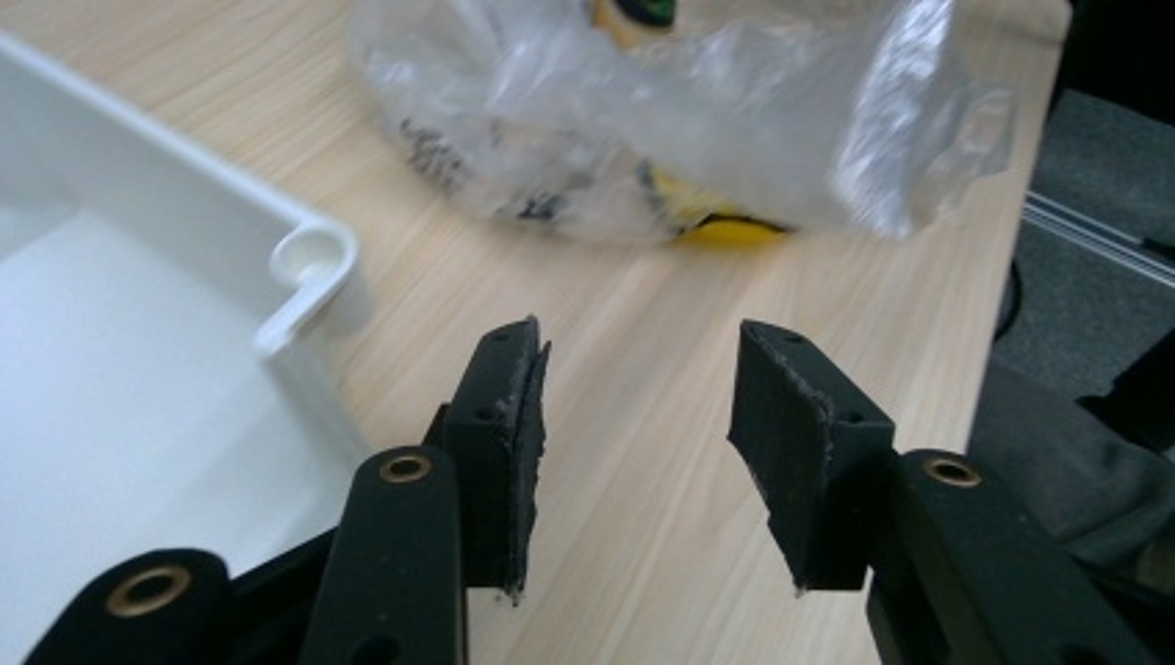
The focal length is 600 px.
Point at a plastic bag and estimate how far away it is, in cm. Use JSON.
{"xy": [802, 114], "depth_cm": 23.0}
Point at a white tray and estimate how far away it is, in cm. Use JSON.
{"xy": [181, 439], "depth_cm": 19.6}
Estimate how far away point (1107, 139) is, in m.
1.284
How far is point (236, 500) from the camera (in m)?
0.188
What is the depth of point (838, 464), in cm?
7.5
